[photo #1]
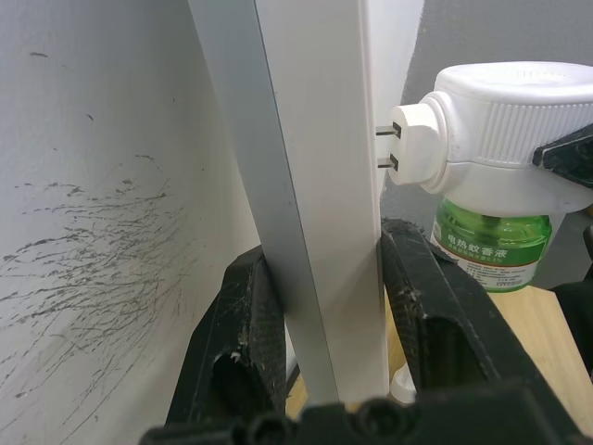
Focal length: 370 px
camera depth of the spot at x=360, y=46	6.4cm
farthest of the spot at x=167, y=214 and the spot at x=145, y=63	the spot at x=167, y=214
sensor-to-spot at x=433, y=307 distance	6.2cm
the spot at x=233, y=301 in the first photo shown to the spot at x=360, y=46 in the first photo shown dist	5.3cm
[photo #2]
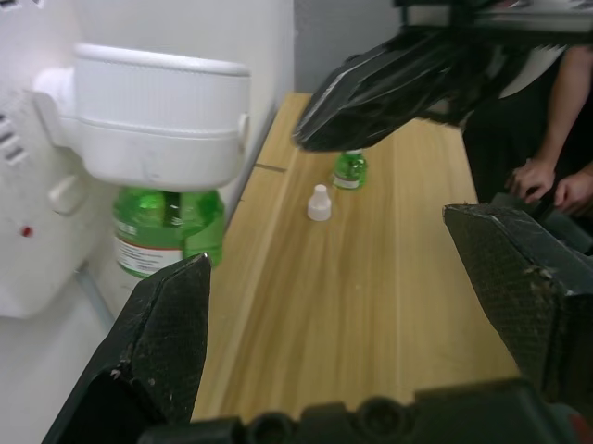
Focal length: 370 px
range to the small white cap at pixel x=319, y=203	41.1cm
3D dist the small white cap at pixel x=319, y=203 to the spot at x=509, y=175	74.6cm
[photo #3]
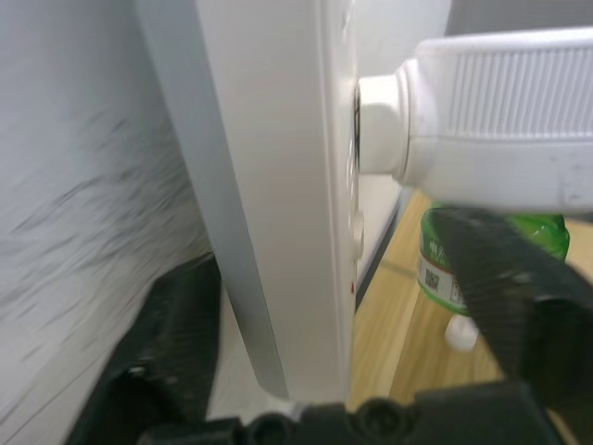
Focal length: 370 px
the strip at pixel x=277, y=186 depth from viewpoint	6.5cm
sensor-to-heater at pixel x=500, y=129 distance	7.7cm
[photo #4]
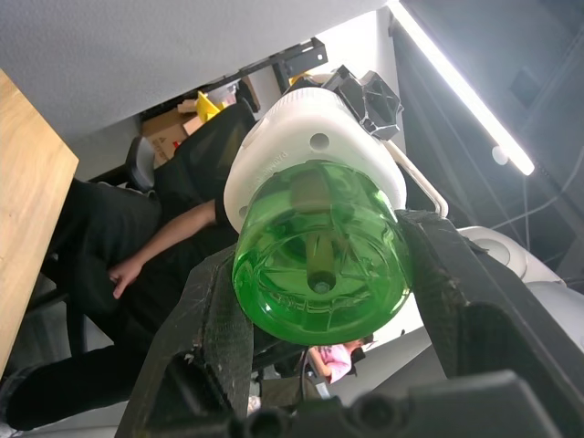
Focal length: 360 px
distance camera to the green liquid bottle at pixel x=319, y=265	8.3cm
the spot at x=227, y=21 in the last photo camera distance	70.1cm
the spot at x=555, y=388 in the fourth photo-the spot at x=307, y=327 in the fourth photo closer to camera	the spot at x=555, y=388 in the fourth photo
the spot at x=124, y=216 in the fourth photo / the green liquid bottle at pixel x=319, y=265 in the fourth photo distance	91.3cm
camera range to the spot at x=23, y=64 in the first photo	6.6cm
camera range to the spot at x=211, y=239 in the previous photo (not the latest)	7.4cm
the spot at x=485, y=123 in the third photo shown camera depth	7.7cm
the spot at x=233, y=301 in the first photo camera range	7.3cm
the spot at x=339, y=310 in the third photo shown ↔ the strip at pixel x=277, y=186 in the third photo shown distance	3.5cm
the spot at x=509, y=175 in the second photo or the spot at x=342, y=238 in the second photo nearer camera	the spot at x=342, y=238 in the second photo
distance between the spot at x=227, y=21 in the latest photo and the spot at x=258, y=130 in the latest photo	69.5cm
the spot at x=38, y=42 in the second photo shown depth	11.8cm
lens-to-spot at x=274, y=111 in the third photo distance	5.9cm
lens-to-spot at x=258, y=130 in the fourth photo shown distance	11.4cm
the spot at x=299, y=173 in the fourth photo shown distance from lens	9.8cm
